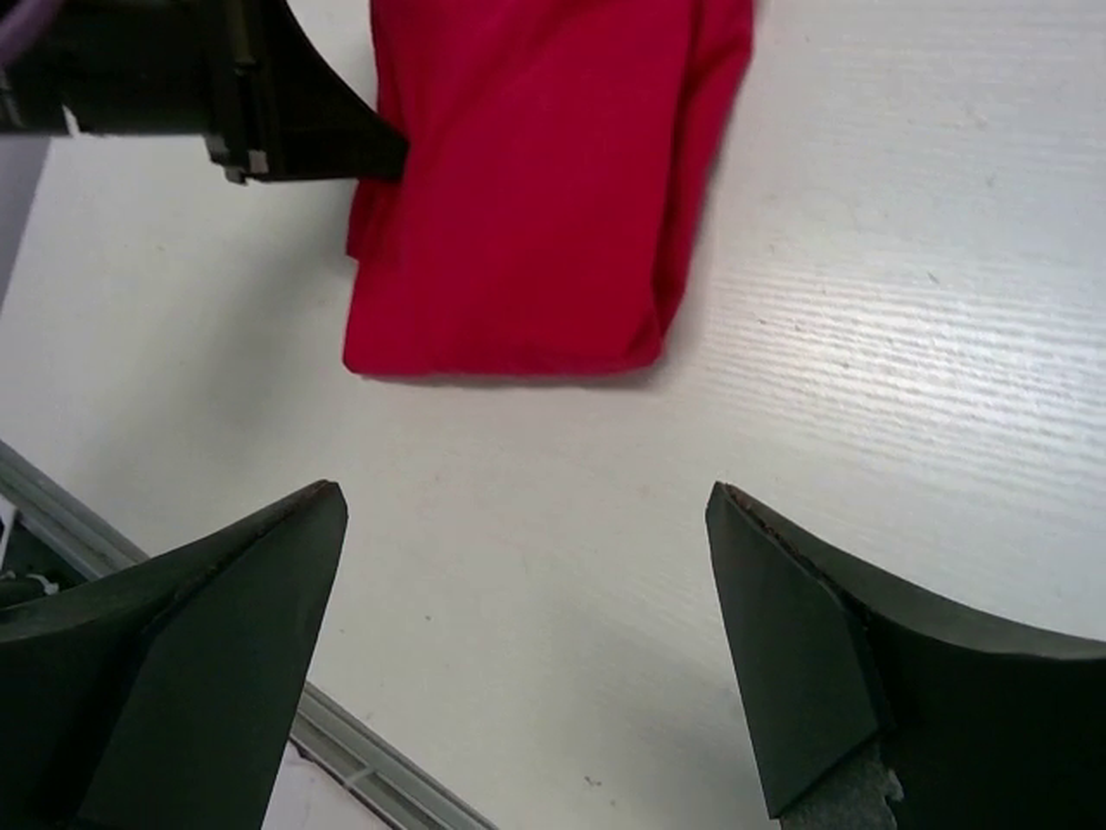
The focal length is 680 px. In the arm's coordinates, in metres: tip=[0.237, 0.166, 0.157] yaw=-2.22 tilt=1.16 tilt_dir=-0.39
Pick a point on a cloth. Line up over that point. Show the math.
Cloth: pixel (531, 241)
Going straight down, the gripper lands at: (721, 529)
Offset right in the picture ≈ -0.077 m
Offset up in the picture ≈ 0.133 m
Picture right, in the arm's axes = (cos(yaw), sin(yaw)) = (cos(-2.22), sin(-2.22)) = (-0.605, -0.797)
Picture up, in the arm's axes = (-sin(yaw), cos(yaw)) = (0.797, -0.605)
Move = offset right · picture right + offset up · picture up = -0.077 · (-0.605, -0.797) + 0.133 · (0.797, -0.605) = (0.153, -0.019) m
Target = tip + move = (0.237, 0.166) + (0.153, -0.019) = (0.390, 0.147) m
Distance to move = √(0.153² + (-0.019)²) = 0.154 m
Already lined up (within 0.02 m)? 0.154 ≥ 0.02, so no
